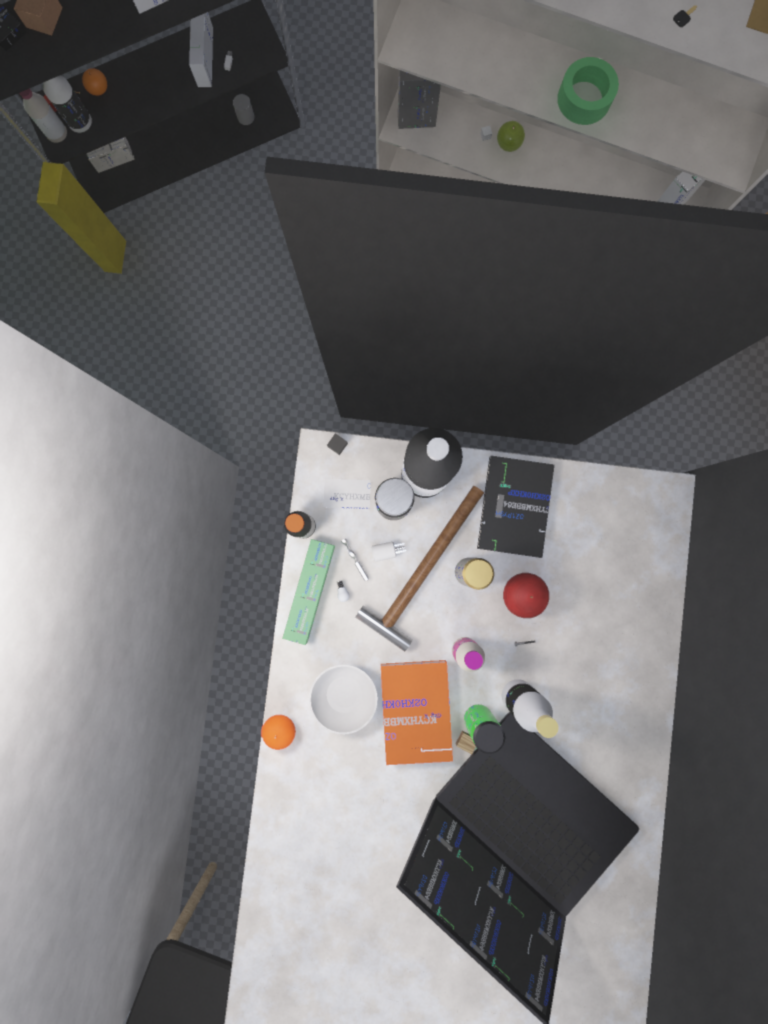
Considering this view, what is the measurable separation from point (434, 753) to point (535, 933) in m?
0.332

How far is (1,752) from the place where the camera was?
955 millimetres

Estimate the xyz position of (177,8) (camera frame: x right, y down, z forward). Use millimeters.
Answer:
(-514, -1253, 1700)

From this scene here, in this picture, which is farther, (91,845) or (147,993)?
(147,993)

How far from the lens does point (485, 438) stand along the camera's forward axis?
2.217 m

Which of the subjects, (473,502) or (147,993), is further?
(147,993)

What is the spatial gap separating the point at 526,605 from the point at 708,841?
45.6cm

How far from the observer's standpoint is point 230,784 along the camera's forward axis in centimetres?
214.7

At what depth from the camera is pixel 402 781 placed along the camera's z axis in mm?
1237

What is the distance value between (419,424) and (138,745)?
122.9 cm

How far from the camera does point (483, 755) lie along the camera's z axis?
1229mm

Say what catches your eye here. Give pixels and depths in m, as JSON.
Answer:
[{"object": "plug", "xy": [385, 551], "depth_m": 1.236}, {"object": "cube", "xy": [337, 444], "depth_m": 1.249}]

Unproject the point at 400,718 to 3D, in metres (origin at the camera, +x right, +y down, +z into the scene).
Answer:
(0.029, 0.368, 1.216)

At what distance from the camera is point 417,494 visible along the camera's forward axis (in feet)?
4.034

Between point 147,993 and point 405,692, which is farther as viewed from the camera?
point 147,993

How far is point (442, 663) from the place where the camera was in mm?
1222

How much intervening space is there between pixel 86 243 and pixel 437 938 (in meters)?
2.017

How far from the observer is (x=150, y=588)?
149.5cm
